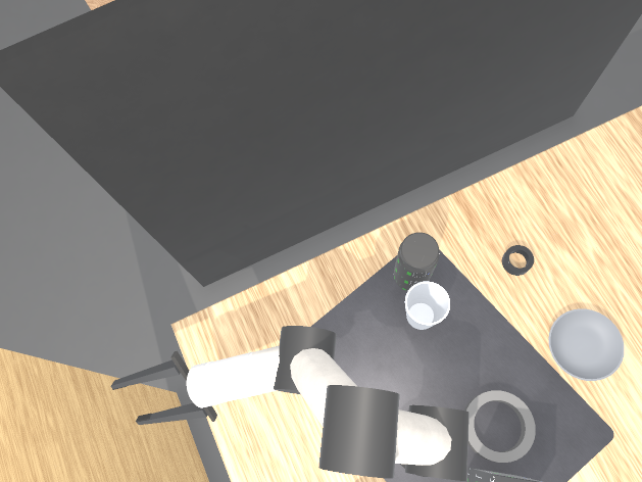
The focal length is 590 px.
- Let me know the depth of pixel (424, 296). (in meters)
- It's about 0.963 m away.
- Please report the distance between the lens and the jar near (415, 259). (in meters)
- About 0.873 m.
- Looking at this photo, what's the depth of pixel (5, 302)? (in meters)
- 1.718 m or so.
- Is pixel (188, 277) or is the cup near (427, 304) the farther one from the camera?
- Pixel (188, 277), by depth.
